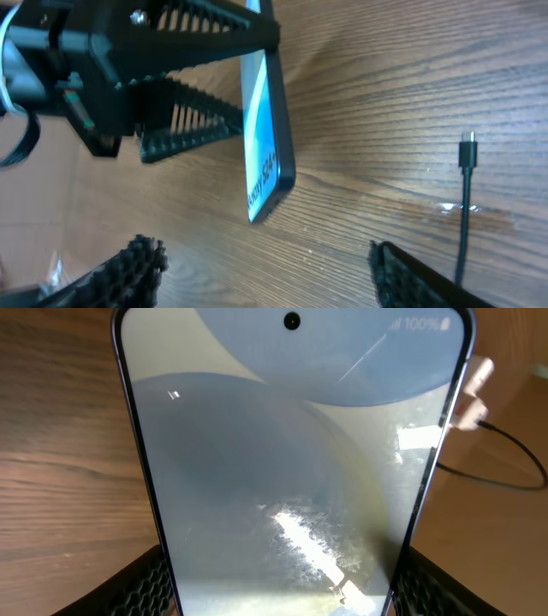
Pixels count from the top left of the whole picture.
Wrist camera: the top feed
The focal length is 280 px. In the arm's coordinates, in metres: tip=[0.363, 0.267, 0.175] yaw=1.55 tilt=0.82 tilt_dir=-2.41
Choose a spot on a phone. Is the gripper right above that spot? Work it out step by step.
Phone: at (267, 128)
Going straight down, the gripper lands at: (396, 215)
Error right in the picture: about -0.020 m
Error up in the picture: about 0.051 m
Picture right, in the arm's axes = (cos(yaw), sin(yaw)) = (cos(1.55), sin(1.55)) = (0.021, 1.000)
Picture up, in the arm's axes = (-sin(yaw), cos(yaw)) = (-1.000, 0.021)
Move = error right * picture right + error up * picture up = -0.020 * (0.021, 1.000) + 0.051 * (-1.000, 0.021) = (-0.051, -0.019) m
Goal = tip + move = (0.363, 0.267) + (-0.051, -0.019) = (0.312, 0.248) m
Length of the move = sqrt((-0.051)^2 + (-0.019)^2) = 0.054 m
Lined up (within 0.02 m)? 0.054 >= 0.02, so no
